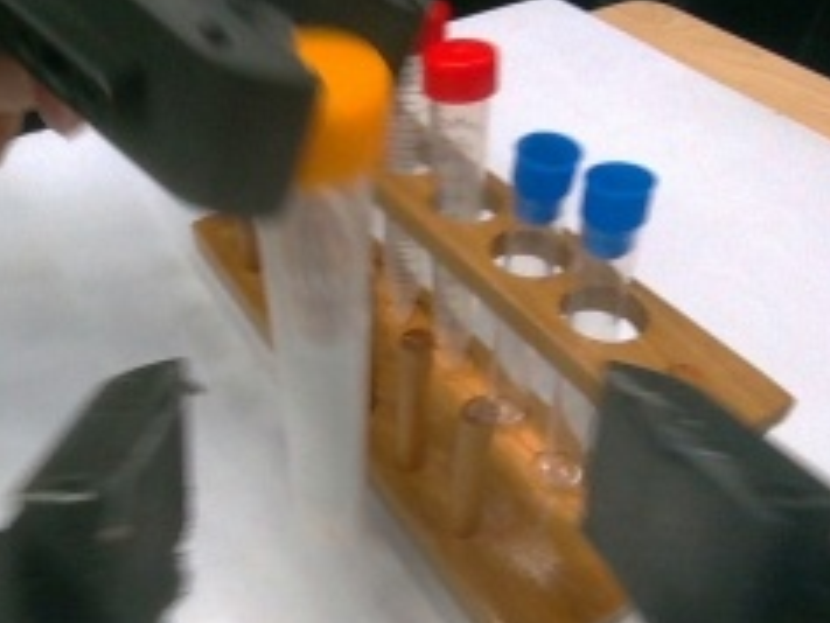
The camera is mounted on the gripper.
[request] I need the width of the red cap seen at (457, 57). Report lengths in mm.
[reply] About 19 mm.
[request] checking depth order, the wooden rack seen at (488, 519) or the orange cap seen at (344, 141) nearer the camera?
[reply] Should be the orange cap.
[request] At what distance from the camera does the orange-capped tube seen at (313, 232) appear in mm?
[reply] The depth is 110 mm.
